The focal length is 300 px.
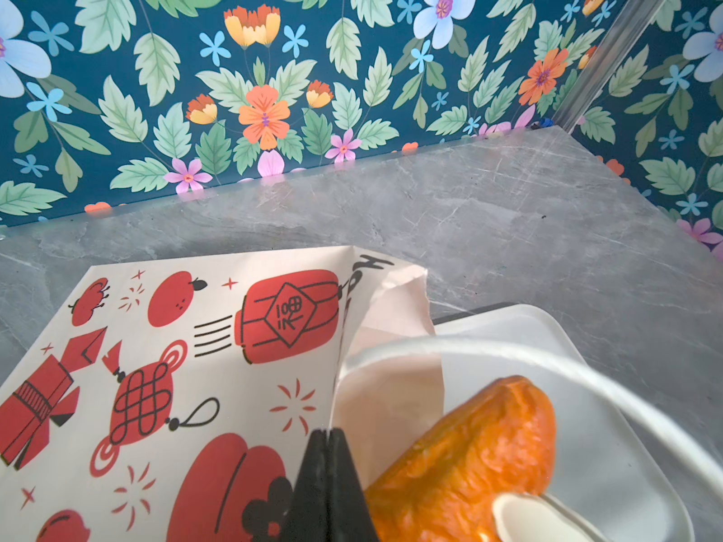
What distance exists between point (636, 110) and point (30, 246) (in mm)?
937

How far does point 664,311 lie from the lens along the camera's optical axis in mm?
415

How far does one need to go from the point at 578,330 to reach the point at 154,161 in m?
0.571

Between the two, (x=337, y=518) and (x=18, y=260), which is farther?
(x=18, y=260)

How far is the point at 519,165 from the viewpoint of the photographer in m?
0.547

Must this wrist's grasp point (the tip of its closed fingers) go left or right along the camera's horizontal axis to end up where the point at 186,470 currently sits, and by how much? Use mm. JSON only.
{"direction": "left", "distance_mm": 70}

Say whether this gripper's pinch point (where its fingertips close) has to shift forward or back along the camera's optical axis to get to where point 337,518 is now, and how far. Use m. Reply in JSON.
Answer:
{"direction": "back", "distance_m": 0.031}

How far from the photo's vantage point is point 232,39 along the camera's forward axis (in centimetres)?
33.4

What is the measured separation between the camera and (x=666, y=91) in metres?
0.541

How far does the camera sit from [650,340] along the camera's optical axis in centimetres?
38.8

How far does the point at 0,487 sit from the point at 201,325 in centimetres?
14.3

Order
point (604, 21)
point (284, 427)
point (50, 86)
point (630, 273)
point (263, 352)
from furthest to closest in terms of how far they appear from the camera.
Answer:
point (604, 21)
point (630, 273)
point (50, 86)
point (263, 352)
point (284, 427)

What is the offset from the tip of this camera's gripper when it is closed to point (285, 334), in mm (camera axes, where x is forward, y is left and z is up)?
(75, 33, 19)

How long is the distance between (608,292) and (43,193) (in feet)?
2.416

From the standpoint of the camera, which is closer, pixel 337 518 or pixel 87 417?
pixel 337 518

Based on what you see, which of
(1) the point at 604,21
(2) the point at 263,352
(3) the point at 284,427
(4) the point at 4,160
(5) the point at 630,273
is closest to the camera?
(3) the point at 284,427

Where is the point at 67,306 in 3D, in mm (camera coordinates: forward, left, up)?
(244, 264, -29)

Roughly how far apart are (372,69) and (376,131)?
0.296 feet

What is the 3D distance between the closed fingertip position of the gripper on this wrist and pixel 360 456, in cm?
3.1

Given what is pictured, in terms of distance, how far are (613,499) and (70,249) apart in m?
0.619

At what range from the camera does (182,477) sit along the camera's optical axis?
5.09 inches

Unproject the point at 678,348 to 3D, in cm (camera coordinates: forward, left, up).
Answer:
(38.8, -36.0, -8.3)

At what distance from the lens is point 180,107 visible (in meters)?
0.358

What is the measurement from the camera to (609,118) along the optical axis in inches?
24.25

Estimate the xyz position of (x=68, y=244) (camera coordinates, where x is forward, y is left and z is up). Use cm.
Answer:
(34.2, 36.7, 3.2)

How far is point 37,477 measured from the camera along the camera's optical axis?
0.494ft

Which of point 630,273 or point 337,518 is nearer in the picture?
point 337,518
